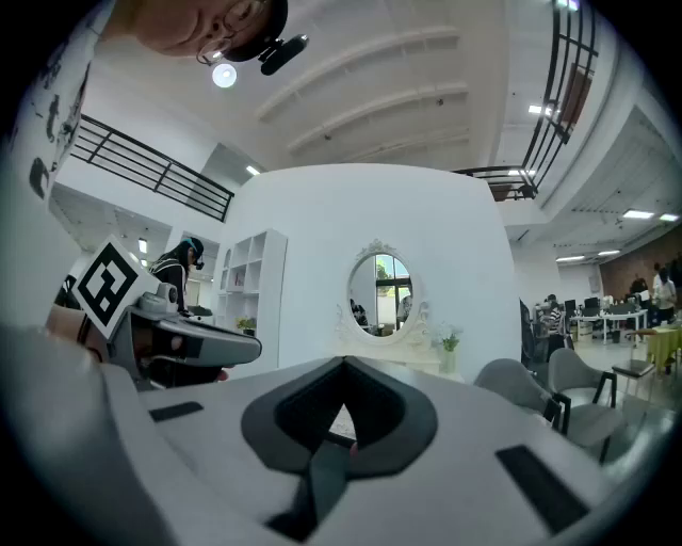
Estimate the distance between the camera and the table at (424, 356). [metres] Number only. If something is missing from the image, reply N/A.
0.78
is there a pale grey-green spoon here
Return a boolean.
False
